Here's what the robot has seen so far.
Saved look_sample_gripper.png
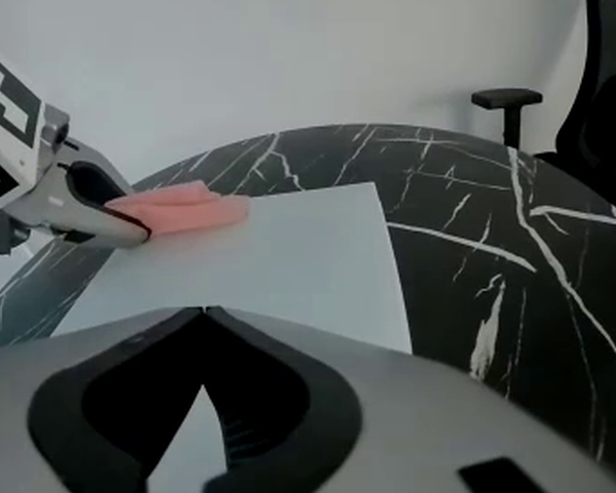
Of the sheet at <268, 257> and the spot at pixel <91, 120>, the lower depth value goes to the sheet at <268, 257>.
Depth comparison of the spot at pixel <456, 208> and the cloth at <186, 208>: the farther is the spot at pixel <456, 208>.
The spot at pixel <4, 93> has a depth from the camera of seven centimetres.
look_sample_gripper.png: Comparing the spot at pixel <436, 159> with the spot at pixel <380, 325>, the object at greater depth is the spot at pixel <436, 159>.
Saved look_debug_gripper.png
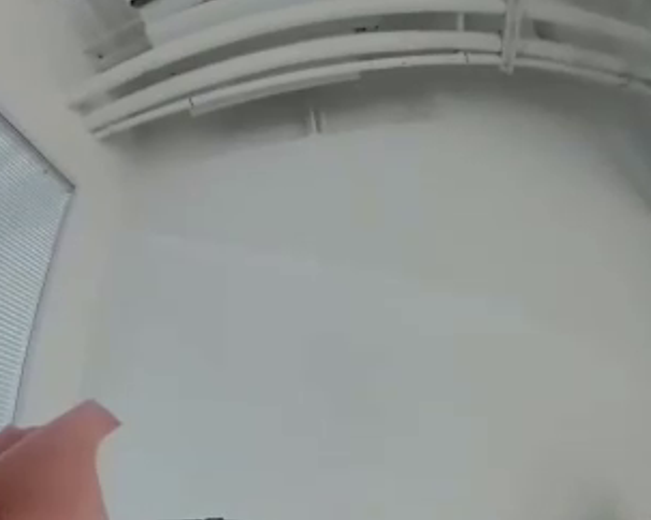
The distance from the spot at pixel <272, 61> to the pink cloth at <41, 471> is one hundred sixty centimetres.
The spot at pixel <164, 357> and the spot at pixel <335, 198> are ninety-three centimetres apart.
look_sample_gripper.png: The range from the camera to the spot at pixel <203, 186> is twenty-two centimetres.
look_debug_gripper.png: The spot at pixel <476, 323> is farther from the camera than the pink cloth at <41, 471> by ninety-nine centimetres.
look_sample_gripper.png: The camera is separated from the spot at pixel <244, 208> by twenty-four centimetres.
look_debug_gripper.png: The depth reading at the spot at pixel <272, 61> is one hundred thirty-seven centimetres.
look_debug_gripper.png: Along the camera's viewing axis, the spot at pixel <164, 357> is one hundred five centimetres out.
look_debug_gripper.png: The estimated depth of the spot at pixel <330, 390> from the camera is ninety-eight centimetres.
